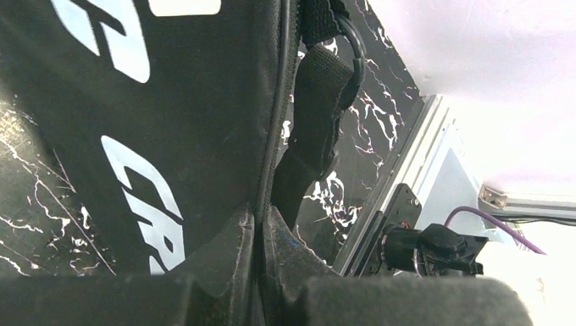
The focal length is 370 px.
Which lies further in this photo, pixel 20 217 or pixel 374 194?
pixel 374 194

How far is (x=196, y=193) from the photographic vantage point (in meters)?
0.170

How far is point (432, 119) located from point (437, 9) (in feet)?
0.617

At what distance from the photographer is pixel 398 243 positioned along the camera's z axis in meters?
0.528

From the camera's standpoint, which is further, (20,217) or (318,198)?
(318,198)

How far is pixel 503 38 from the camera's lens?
1.759ft

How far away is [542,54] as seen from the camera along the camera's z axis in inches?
20.85

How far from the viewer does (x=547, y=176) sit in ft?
2.316

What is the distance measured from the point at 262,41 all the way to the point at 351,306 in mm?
96

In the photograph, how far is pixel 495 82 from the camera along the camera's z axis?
599mm

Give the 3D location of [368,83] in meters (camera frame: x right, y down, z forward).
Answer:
(0.117, -0.115, 0.544)

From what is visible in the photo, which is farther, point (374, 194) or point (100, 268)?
point (374, 194)

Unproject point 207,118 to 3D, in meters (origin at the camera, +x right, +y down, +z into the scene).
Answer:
(-0.032, -0.018, 0.144)

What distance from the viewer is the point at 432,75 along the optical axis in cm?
64.1

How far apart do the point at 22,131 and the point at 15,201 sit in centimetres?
5.3

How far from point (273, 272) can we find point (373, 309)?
0.170 ft

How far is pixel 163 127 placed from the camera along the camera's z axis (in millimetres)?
167
